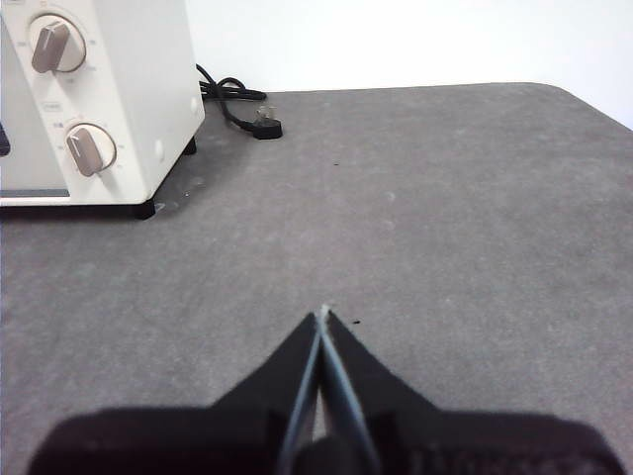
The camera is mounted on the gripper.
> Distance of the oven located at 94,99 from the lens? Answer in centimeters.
roughly 32.2 centimeters
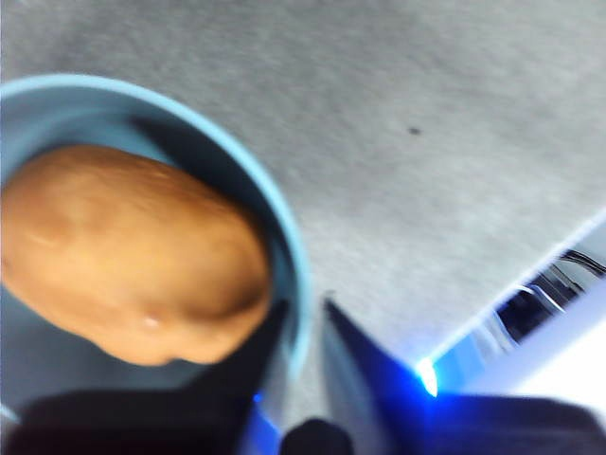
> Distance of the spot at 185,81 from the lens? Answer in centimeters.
roughly 16.5 centimeters
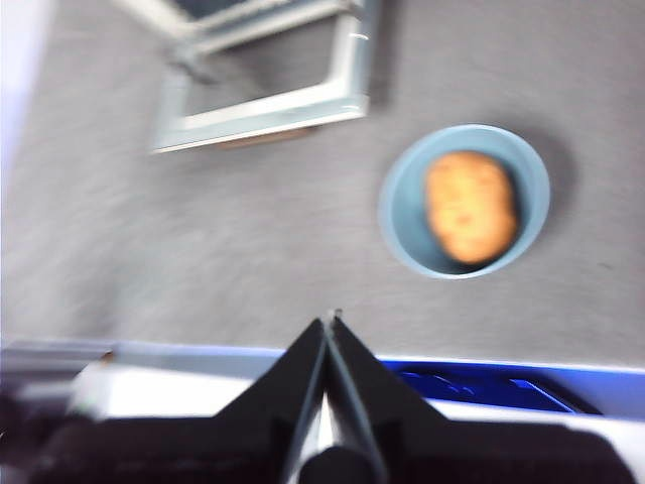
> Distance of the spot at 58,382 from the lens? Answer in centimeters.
roughly 62.4 centimeters
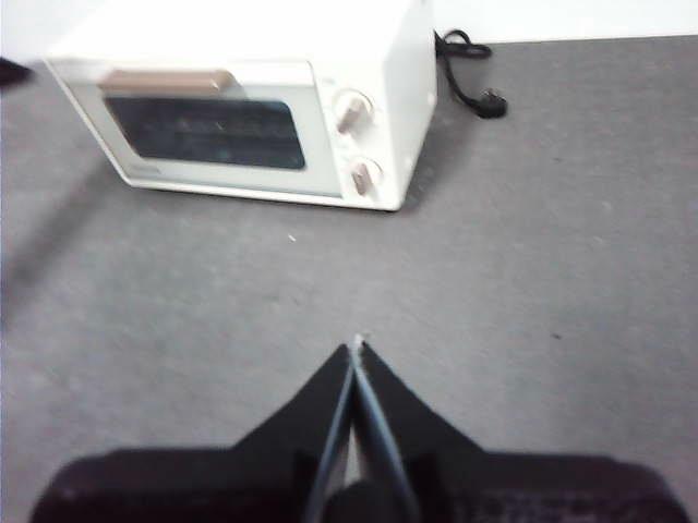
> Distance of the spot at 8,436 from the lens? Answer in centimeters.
roughly 45.3 centimeters
